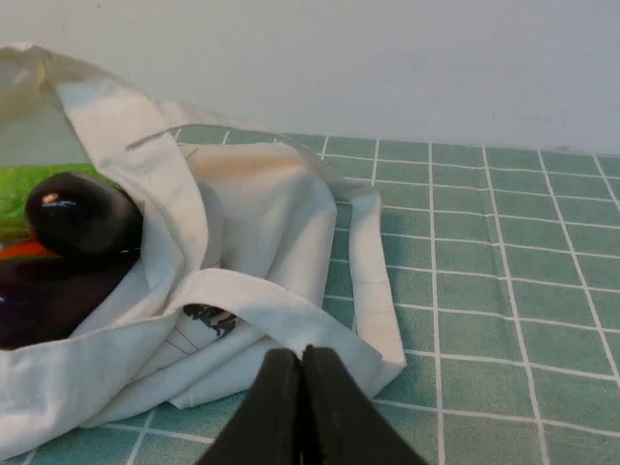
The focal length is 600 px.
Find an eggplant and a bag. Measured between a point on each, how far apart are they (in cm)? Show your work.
Eggplant: at (81, 214), depth ≈ 28.2 cm
Bag: at (214, 301), depth ≈ 27.1 cm
Gap in the image plane ≈ 7.5 cm
Depth gap = 28.2 - 27.1 = 1.1 cm
Distance = √(gap in the image plane² + depth gap²) = √(7.5² + 1.1²) = 7.6 cm
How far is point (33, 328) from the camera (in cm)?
26.7
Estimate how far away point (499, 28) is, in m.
0.465
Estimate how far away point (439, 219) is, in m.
0.437
